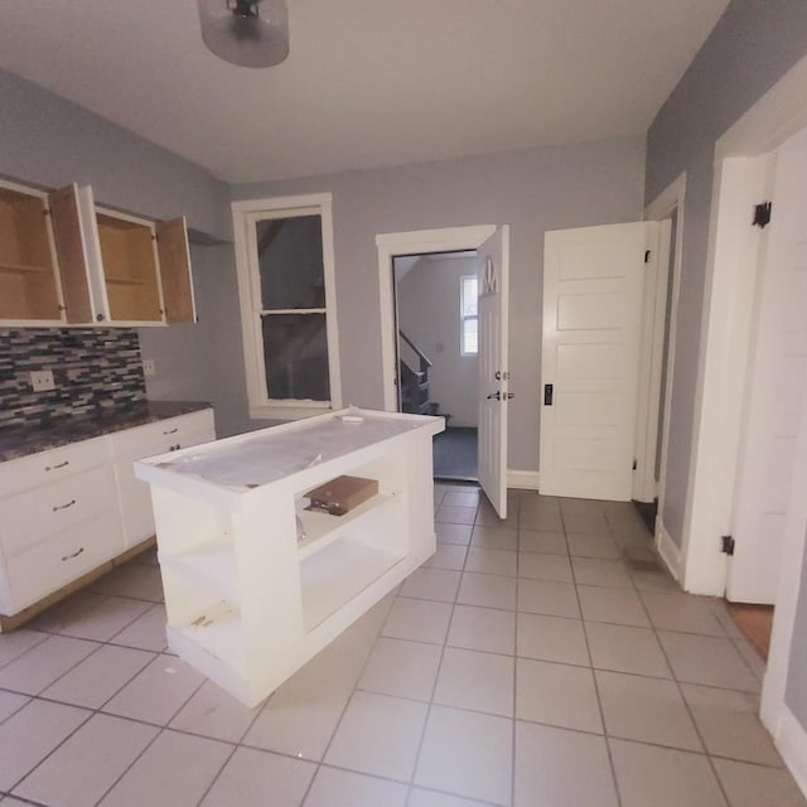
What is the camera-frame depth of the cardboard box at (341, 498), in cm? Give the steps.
Opposite edges: (309, 510), (372, 479)
Physical span across the view ≈ 33.7 cm
Span in the image = sqrt((372 - 309)^2 + (510 - 479)^2) = 70 px
Focal length ≈ 440 px
Distance = focal length * physical span / span in the image = 440 * 33.7 / 70 = 211.8 cm
